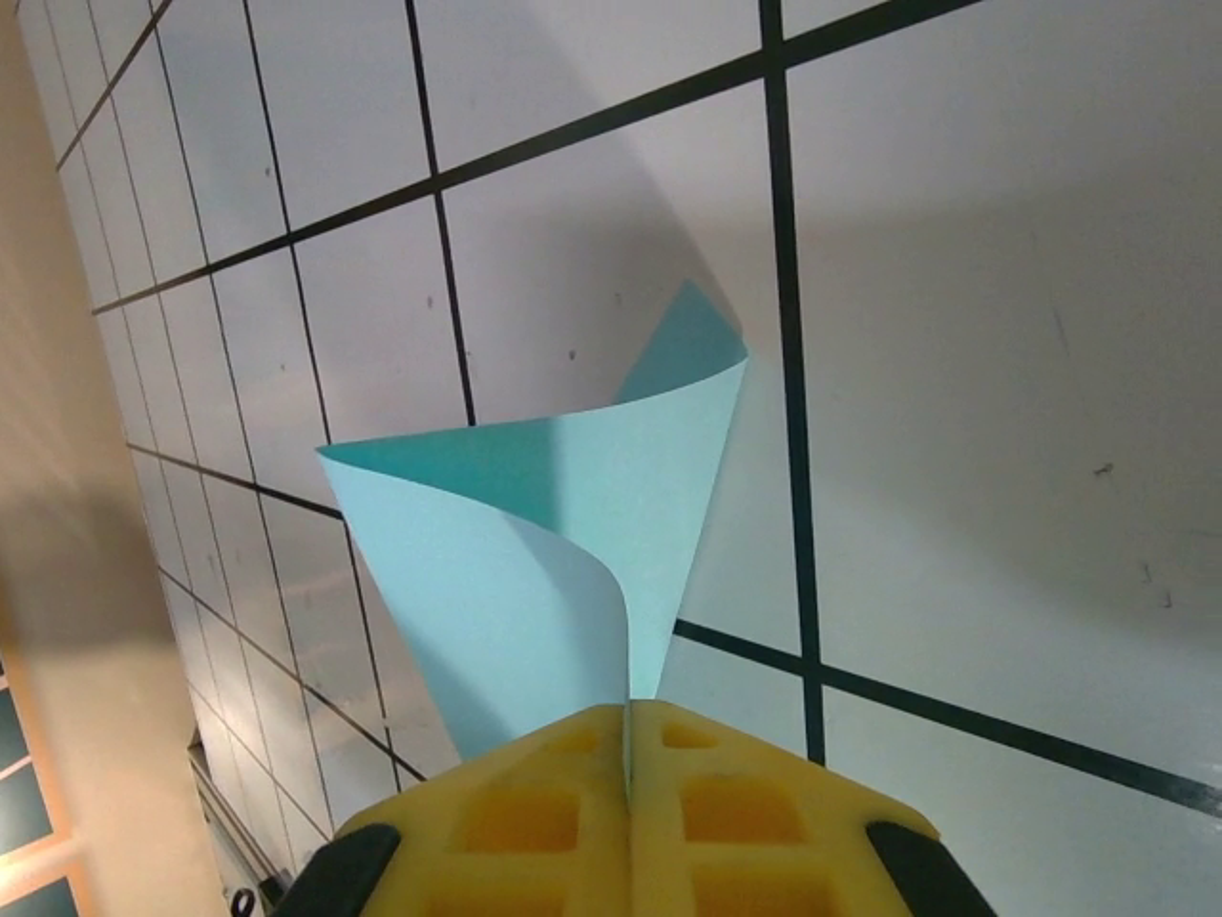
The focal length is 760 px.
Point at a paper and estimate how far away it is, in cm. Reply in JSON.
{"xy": [527, 545], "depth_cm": 12.0}
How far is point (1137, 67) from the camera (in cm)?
8.1
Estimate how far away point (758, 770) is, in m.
0.072
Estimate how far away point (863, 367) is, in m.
0.113
